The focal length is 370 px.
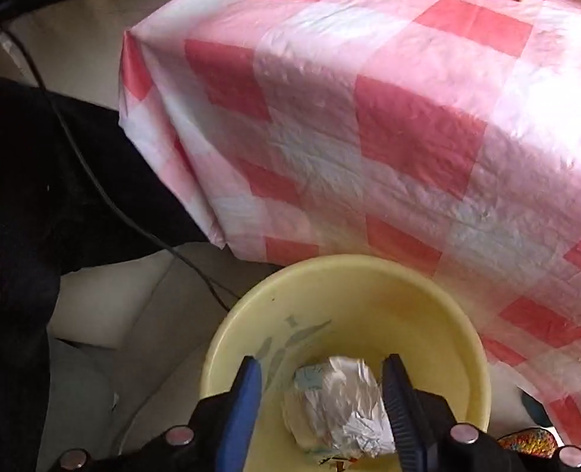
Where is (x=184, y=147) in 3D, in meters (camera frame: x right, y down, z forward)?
(-0.086, -0.072, 0.282)

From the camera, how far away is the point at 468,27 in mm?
146

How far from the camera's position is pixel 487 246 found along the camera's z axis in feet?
0.555

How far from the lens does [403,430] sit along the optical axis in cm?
8.1

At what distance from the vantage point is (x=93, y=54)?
1.284 metres

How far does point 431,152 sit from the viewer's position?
0.463 feet

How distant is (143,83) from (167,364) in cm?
44.7

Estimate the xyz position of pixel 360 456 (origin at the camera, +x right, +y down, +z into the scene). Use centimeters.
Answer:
(7.7, 24.9, 35.6)

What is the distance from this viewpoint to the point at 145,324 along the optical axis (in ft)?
1.932

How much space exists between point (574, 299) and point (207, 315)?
520 millimetres

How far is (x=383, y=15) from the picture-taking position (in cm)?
15.8

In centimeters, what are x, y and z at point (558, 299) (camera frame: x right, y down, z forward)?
(14.5, 3.1, 15.8)

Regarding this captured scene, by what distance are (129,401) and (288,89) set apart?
557 millimetres

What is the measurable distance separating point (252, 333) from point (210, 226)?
0.128m

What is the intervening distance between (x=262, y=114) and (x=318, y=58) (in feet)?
0.193

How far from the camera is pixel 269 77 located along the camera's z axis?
0.544 ft

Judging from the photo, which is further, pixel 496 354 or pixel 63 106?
pixel 496 354

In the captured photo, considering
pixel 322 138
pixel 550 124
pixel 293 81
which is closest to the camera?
pixel 550 124

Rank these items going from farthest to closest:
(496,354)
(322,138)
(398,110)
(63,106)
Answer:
(496,354) → (63,106) → (322,138) → (398,110)

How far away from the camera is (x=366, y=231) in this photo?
25.3 centimetres

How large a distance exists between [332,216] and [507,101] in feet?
0.540

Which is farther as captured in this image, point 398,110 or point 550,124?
point 398,110

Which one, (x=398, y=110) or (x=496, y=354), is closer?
(x=398, y=110)
